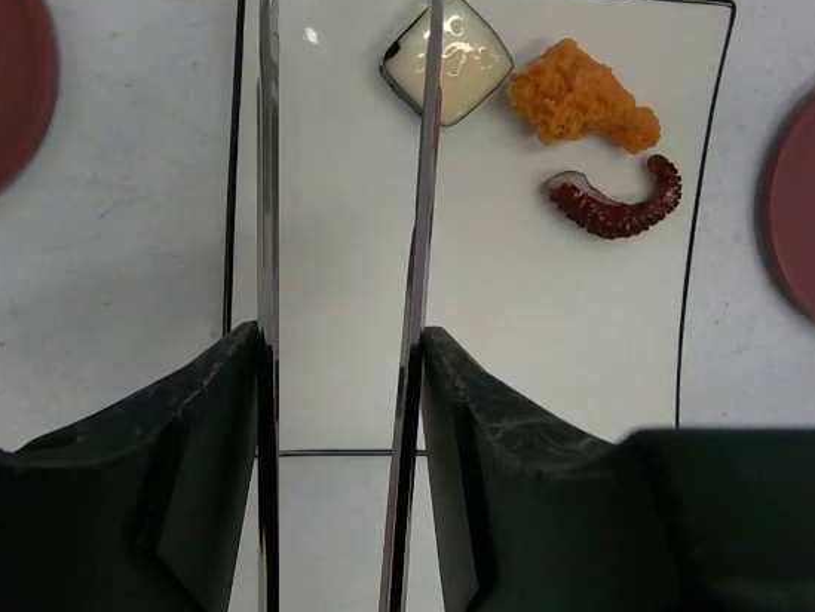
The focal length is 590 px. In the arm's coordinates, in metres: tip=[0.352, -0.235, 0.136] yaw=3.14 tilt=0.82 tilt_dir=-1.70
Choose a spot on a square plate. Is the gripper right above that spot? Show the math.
Square plate: pixel (345, 281)
Going straight down, the gripper lands at: (320, 291)
Offset right in the picture ≈ 0.012 m
Offset up in the picture ≈ 0.004 m
Picture right, in the arm's axes = (cos(yaw), sin(yaw)) = (cos(3.14), sin(3.14)) = (-1.000, 0.002)
Picture up, in the arm's axes = (-sin(yaw), cos(yaw)) = (-0.002, -1.000)
Move = offset right × picture right + offset up × picture up = 0.012 × (-1.000, 0.002) + 0.004 × (-0.002, -1.000) = (-0.012, -0.004) m
Target = tip + move = (0.352, -0.235) + (-0.012, -0.004) = (0.340, -0.239) m
Distance to move = √((-0.012)² + (-0.004)²) = 0.013 m
Lined up (within 0.02 m)? 0.013 < 0.02, so yes
